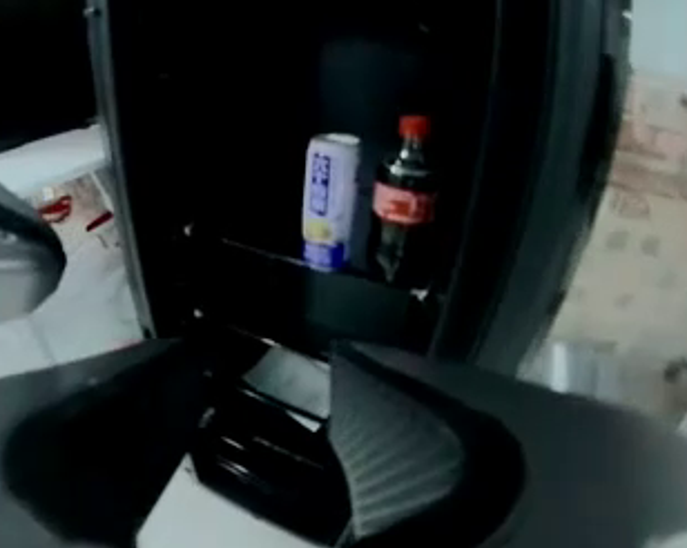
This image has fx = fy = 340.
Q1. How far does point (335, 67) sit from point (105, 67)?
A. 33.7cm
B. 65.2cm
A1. A

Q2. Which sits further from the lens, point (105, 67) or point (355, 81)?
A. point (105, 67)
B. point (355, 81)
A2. B

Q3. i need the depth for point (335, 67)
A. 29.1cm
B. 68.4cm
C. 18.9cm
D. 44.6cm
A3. D

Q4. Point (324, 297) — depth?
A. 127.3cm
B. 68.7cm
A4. B

